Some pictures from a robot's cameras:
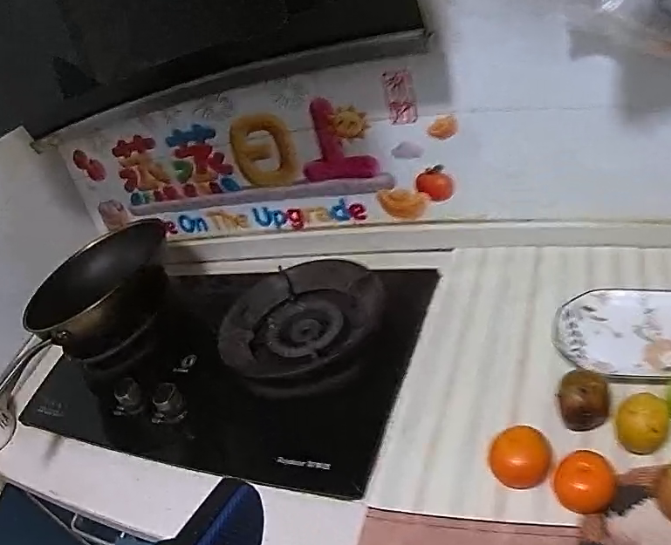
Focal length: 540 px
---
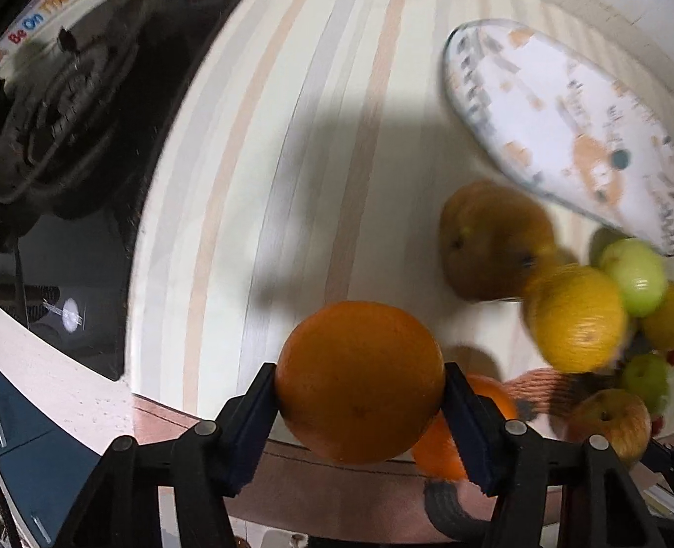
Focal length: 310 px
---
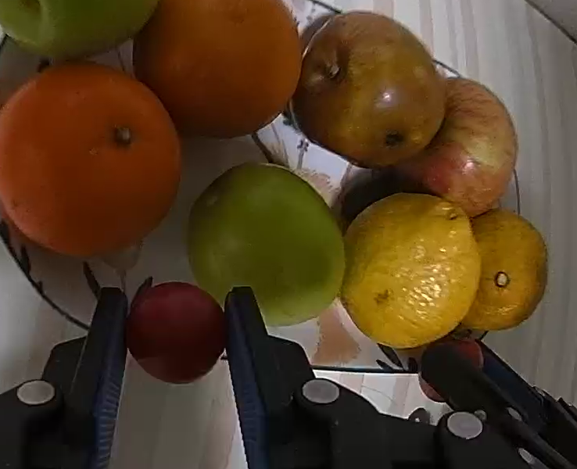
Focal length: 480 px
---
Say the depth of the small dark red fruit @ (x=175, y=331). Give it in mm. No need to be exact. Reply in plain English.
The camera depth at the small dark red fruit @ (x=175, y=331) is 108 millimetres.

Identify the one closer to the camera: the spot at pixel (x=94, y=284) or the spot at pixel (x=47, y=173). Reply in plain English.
When the spot at pixel (x=94, y=284) and the spot at pixel (x=47, y=173) are compared by distance to the camera, the closer is the spot at pixel (x=47, y=173).

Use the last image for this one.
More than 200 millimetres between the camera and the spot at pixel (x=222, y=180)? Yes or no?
no

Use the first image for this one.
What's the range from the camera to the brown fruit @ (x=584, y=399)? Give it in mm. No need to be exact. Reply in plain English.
The z-distance from the camera to the brown fruit @ (x=584, y=399) is 492 millimetres.

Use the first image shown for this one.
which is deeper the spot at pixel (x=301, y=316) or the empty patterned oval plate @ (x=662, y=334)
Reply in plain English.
Of the spot at pixel (x=301, y=316) and the empty patterned oval plate @ (x=662, y=334), the more remote from the camera is the spot at pixel (x=301, y=316).

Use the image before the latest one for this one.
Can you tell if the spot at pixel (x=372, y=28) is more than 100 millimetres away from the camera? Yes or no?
yes

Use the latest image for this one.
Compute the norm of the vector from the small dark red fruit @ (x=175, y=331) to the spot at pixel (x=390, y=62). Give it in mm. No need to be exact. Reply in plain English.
Going straight from the small dark red fruit @ (x=175, y=331) to the spot at pixel (x=390, y=62) covers 122 millimetres.

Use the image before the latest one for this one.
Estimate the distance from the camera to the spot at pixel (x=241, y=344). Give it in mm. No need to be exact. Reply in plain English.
The distance from the camera to the spot at pixel (x=241, y=344) is 179 millimetres.

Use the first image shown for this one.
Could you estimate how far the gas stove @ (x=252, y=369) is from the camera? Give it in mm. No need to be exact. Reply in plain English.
The image puts the gas stove @ (x=252, y=369) at a depth of 706 millimetres.

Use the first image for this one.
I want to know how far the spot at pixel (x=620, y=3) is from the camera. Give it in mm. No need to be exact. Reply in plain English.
The z-distance from the camera to the spot at pixel (x=620, y=3) is 439 millimetres.

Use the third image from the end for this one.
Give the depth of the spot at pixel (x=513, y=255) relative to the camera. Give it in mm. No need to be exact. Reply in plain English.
From the lens, the spot at pixel (x=513, y=255) is about 805 millimetres away.

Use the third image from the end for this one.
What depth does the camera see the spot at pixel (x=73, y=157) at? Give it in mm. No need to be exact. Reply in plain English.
In camera coordinates, the spot at pixel (x=73, y=157) has a depth of 1072 millimetres.

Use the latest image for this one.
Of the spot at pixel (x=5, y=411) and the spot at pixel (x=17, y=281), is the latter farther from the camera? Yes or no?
yes

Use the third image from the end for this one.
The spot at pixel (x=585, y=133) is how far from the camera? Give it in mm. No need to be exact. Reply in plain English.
In camera coordinates, the spot at pixel (x=585, y=133) has a depth of 676 millimetres.

